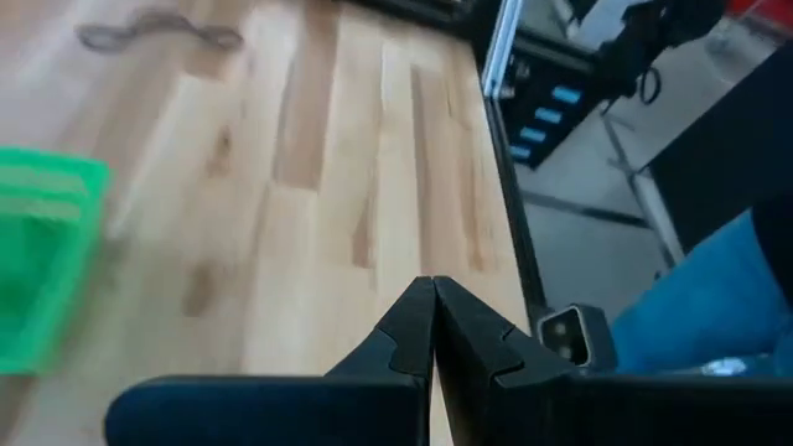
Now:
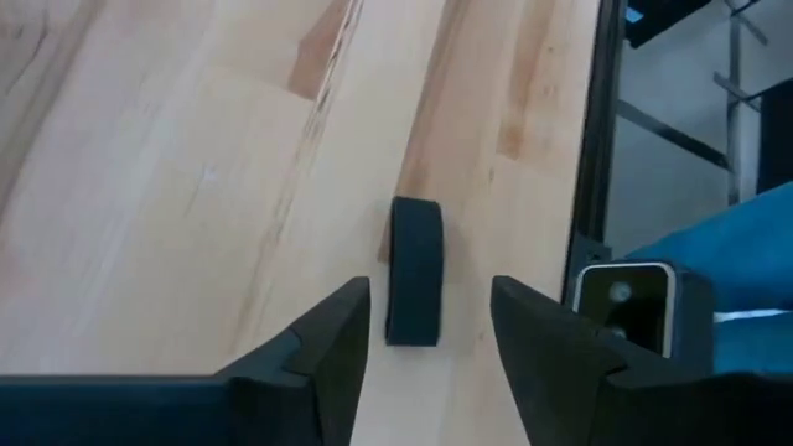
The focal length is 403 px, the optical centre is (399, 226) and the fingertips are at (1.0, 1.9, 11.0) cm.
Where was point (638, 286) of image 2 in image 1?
[569, 324]
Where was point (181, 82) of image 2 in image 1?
[303, 274]
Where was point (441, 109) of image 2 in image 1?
[433, 254]
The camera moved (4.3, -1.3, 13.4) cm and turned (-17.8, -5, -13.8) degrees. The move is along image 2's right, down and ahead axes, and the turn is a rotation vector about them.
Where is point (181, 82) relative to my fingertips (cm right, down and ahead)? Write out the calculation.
Same point in image 1: (303, 274)
Lens distortion: small
With the camera's turn undone = (303, 274) rotated by (17.8, 5, 13.8) degrees = (344, 129)
Parallax in x = 344 - 181 = 163 px
Pixels from centre = 344 - 399 = -55 px
Depth = (focal length * move right - pixels from centre * move ahead) / parallax = (403 * 4.3 - (-55) * 13.4) / 163 = (1732.9 - (-737)) / 163 = 2469.9 / 163 = 15.2 cm
Right of the camera = (x - centre x) * depth / focal length = (181 - 399) * 15.2 / 403 = -8.2 cm
Down from the camera = (y - centre y) * depth / focal length = (82 - 226) * 15.2 / 403 = -5.4 cm
From the fingertips = (right, down, depth) - fingertips = (-8.2, -5.4, 15.2) - (1.0, 1.9, 11.0) = (-9.2, -7.3, 4.2) cm
Would closing now pinch that exact spot? no
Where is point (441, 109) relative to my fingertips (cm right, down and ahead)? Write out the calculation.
Same point in image 1: (433, 254)
Lens distortion: small
With the camera's turn undone = (433, 254) rotated by (17.8, 5, 13.8) degrees = (477, 140)
Parallax in x = 477 - 441 = 36 px
Pixels from centre = 477 - 399 = 78 px
Depth = (focal length * move right - pixels from centre * move ahead) / parallax = (403 * 4.3 - 78 * 13.4) / 36 = (1732.9 - 1045.2) / 36 = 687.7 / 36 = 19.1 cm
Right of the camera = (x - centre x) * depth / focal length = (441 - 399) * 19.1 / 403 = 2.0 cm
Down from the camera = (y - centre y) * depth / focal length = (109 - 226) * 19.1 / 403 = -5.5 cm
From the fingertips = (right, down, depth) - fingertips = (2.0, -5.5, 19.1) - (1.0, 1.9, 11.0) = (1.0, -7.4, 8.1) cm
Would closing now pinch that exact spot? no
